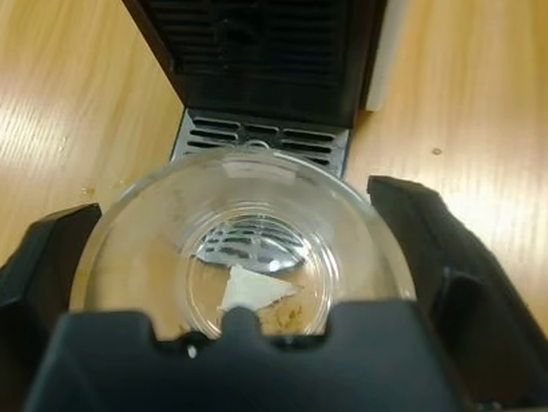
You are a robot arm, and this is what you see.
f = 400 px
> I'd like the distance from the camera to the spot at (x=515, y=10).
Options: 367 mm | 229 mm | 589 mm
229 mm
> I'd like the distance from the camera to the spot at (x=274, y=55).
Options: 151 mm | 76 mm
151 mm
> I'd like the distance from the camera to the spot at (x=467, y=24).
Options: 229 mm | 510 mm | 342 mm | 154 mm
229 mm
> I'd like the distance from the camera to the spot at (x=151, y=92).
Options: 133 mm | 238 mm
238 mm
> I'd like the distance from the camera to the spot at (x=511, y=39).
Options: 224 mm | 423 mm
224 mm
> I'd like the distance from the camera to the spot at (x=380, y=60).
Options: 96 mm | 55 mm | 169 mm
169 mm
